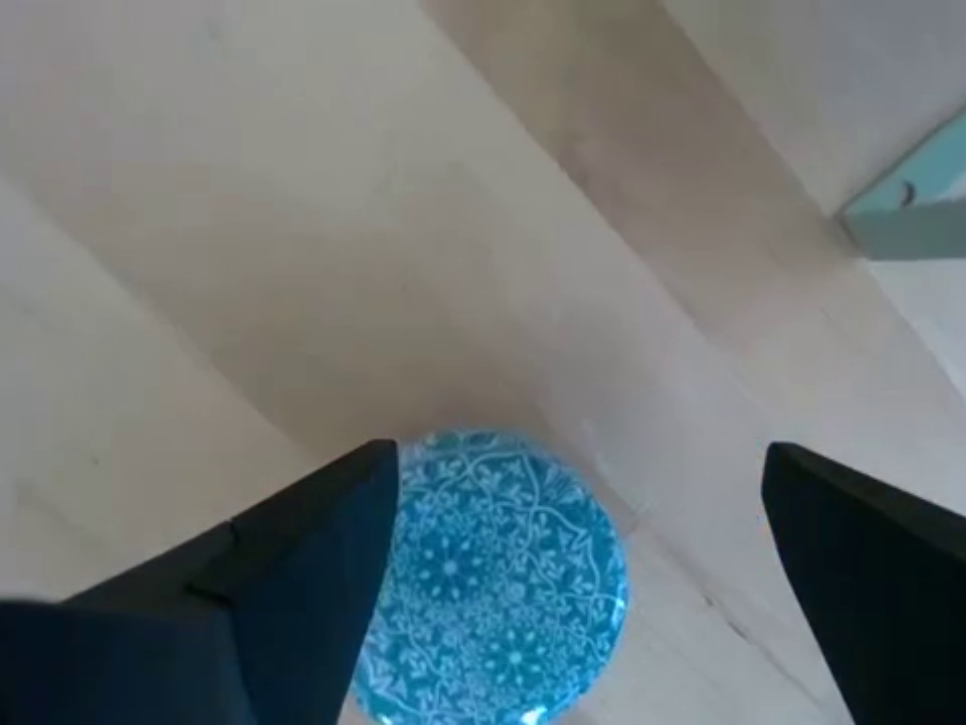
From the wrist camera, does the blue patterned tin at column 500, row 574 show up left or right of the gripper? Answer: Left, judging by the image.
